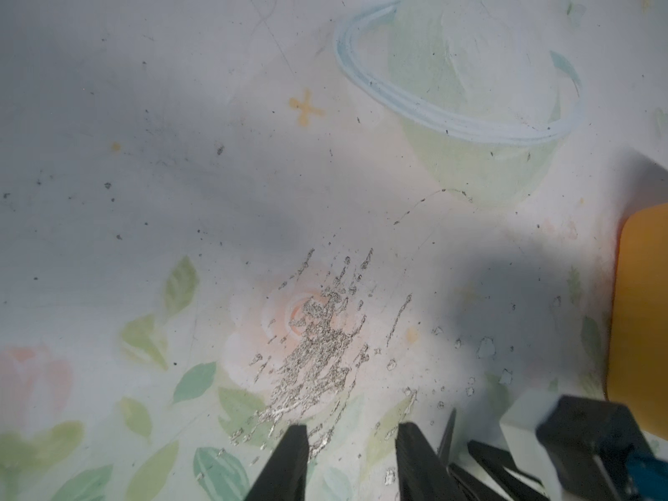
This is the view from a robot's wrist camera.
distance from the surface at (562, 163) to the surface at (58, 314) is roughly 407 millimetres
distance from the surface at (351, 261) to the surface at (555, 359) is roughly 233 millimetres
distance from the surface at (509, 435) to the surface at (319, 254) is roughly 142 millimetres
The distance from the camera to the surface at (351, 261) is 200 millimetres.
The z-distance from the camera to the surface at (69, 360) is 151 millimetres.
Comparing the surface at (555, 359) with the surface at (58, 314), the nearer to the camera is the surface at (58, 314).
The camera sees the surface at (509, 435) at a depth of 127 millimetres.
